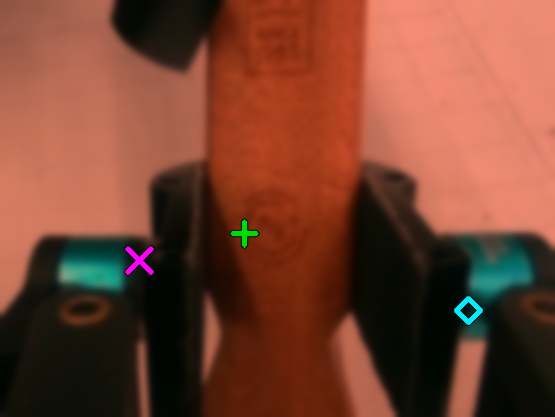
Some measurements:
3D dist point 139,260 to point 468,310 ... 4 cm.
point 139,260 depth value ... 8 cm.
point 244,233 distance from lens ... 9 cm.
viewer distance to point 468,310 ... 8 cm.
